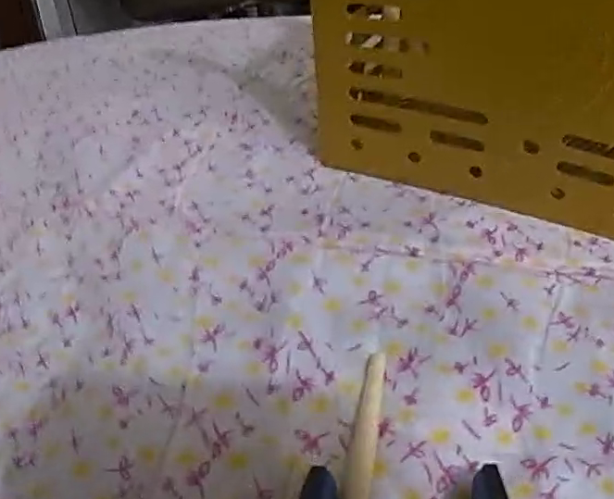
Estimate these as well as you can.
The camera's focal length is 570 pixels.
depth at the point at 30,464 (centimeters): 13.2
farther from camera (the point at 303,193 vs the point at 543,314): point at 303,193
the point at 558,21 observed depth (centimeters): 14.3
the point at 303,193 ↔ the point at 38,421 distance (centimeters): 11.7
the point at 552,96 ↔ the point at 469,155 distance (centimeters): 3.7
